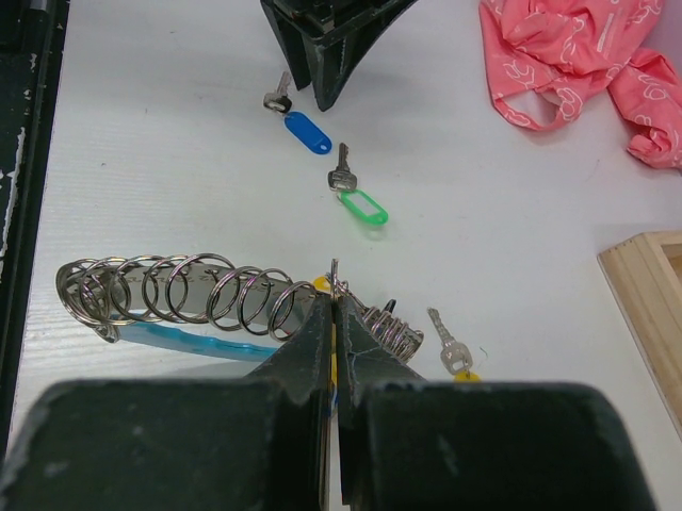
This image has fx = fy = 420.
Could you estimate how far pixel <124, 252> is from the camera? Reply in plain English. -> Around 10.5 in.
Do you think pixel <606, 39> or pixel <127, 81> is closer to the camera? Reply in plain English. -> Pixel <127, 81>, by the look of it.
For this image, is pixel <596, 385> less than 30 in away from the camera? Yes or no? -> yes
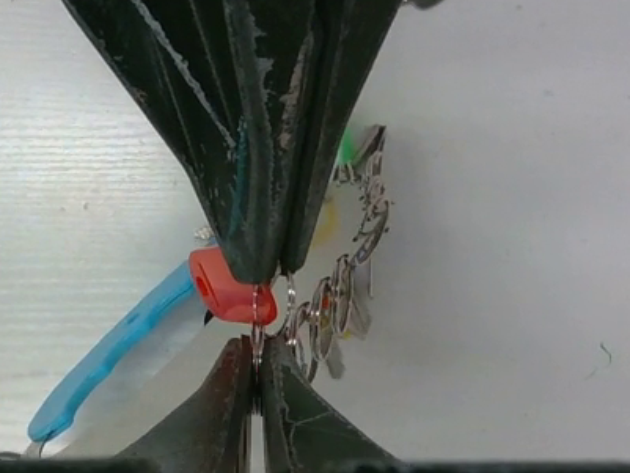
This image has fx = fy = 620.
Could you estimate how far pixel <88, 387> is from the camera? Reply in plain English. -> Around 9.7 in.
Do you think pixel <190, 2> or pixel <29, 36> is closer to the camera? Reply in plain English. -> Pixel <190, 2>, by the look of it.
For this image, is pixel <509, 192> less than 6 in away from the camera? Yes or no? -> no
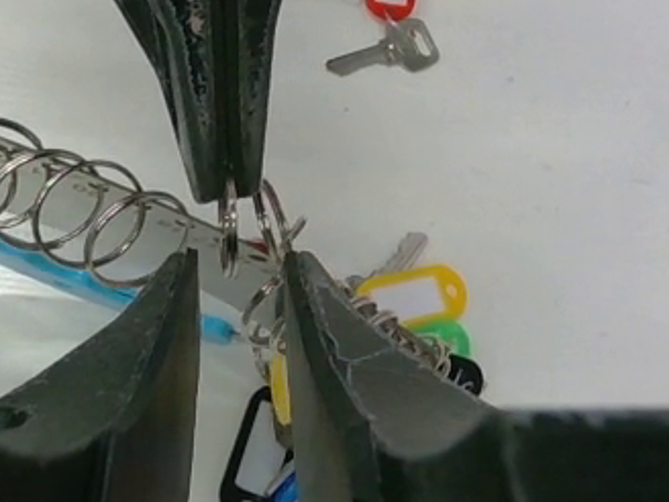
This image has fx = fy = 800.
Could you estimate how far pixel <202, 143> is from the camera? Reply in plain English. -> Around 5.7 in.
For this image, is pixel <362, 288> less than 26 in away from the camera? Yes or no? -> yes
